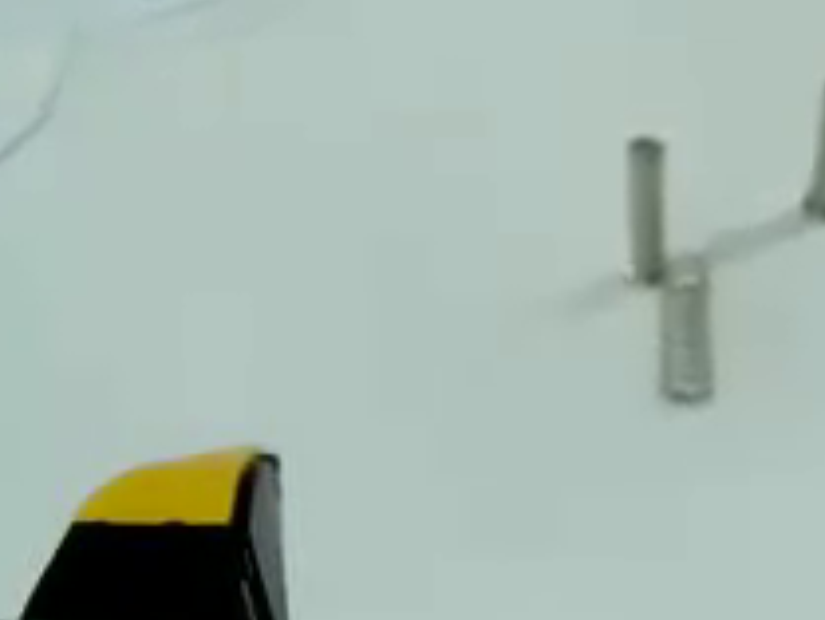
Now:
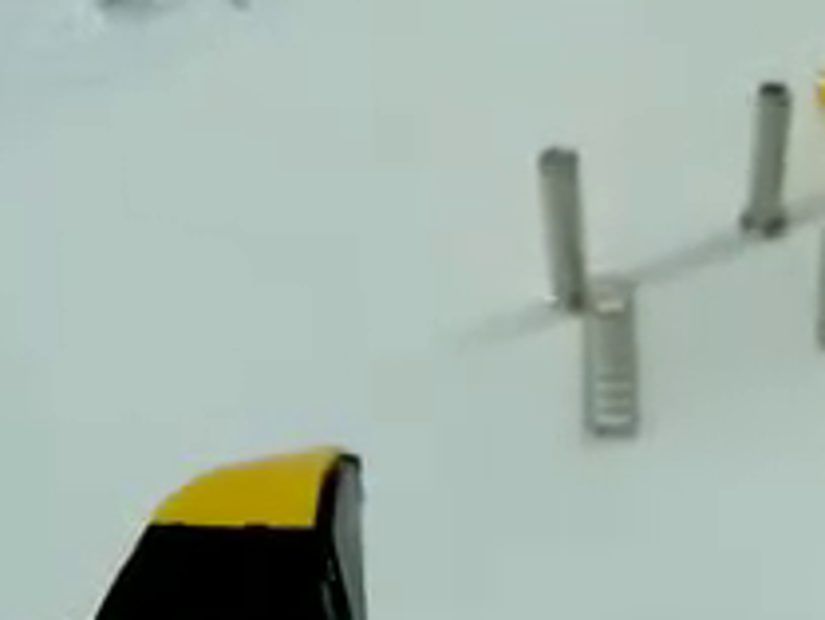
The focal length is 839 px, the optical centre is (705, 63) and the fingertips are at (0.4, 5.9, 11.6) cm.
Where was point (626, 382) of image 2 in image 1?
[702, 353]
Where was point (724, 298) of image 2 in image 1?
[787, 276]
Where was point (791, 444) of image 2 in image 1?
out of view
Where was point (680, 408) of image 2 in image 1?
[750, 379]
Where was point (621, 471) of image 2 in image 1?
[694, 438]
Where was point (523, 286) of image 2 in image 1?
[600, 261]
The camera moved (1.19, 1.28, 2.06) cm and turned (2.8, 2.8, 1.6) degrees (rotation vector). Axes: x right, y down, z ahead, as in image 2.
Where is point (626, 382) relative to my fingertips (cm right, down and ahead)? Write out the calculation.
Same point in image 1: (702, 353)
Lens distortion: too large to triangulate
Depth ≈ 23.5 cm
Right of the camera ≈ -2.3 cm
Down from the camera ≈ 9.4 cm
Offset = (right, down, depth) - fingertips = (-2.3, 9.4, 23.5) - (0.4, 5.9, 11.6) = (-2.7, 3.5, 11.9) cm
Is that point where the fingertips would close? no
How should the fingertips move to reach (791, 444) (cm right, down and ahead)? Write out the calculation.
Same point in image 1: out of view, so can't triangulate
Depth ≈ 22.0 cm
Right of the camera ≈ 2.4 cm
Down from the camera ≈ 10.8 cm
Offset = (right, down, depth) - fingertips = (2.4, 10.8, 22.0) - (0.4, 5.9, 11.6) = (2.0, 4.9, 10.4) cm
Is that point where the fingertips would close? no
